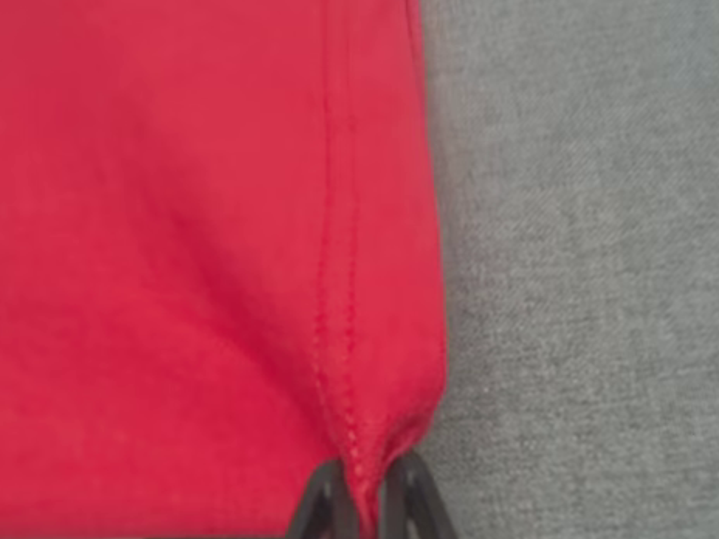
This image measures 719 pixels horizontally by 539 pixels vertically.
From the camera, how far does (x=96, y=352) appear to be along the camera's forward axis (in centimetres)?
12.8

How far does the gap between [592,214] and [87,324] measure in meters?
0.087

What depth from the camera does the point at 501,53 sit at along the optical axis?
150mm

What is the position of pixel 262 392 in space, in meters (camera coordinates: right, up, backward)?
(-0.015, -0.019, -0.118)

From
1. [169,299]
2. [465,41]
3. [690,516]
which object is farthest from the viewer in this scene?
[465,41]

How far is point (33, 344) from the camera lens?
0.131m

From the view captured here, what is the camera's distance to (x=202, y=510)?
0.366ft

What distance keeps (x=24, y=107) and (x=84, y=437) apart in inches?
2.94

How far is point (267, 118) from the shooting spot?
0.141 metres

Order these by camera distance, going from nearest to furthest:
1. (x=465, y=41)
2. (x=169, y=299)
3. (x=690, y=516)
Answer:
(x=690, y=516) < (x=169, y=299) < (x=465, y=41)

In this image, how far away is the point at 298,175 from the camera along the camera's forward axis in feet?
0.434

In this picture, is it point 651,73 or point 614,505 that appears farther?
point 651,73

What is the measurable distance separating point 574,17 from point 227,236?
7.9cm

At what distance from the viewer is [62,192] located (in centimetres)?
14.6

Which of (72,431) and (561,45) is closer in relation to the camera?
(72,431)

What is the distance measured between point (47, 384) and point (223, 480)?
1.48 inches

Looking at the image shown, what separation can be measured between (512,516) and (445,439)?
0.015 meters

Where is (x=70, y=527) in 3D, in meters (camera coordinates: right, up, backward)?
(-0.045, -0.040, -0.115)

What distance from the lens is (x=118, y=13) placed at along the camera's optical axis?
0.165 metres

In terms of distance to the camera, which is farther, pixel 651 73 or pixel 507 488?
pixel 651 73

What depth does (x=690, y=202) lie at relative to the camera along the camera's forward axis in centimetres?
12.7

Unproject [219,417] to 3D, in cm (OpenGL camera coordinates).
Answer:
(-2.2, -2.3, -11.8)

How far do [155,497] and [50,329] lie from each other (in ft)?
0.124
